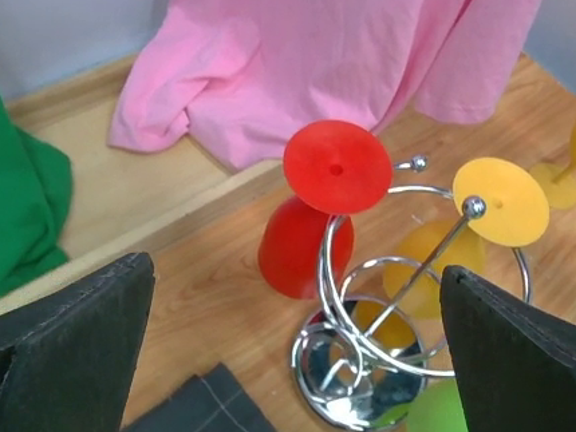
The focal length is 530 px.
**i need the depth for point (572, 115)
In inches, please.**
Seen from the camera, point (572, 115) lies at a depth of 30.8 inches.

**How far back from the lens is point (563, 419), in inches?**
The distance from the camera to point (563, 419) is 3.1 inches.

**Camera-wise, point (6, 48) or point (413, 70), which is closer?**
Between point (6, 48) and point (413, 70), the one closer to the camera is point (413, 70).

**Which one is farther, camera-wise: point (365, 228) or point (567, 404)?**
Of the pair point (365, 228) and point (567, 404), the one farther out is point (365, 228).

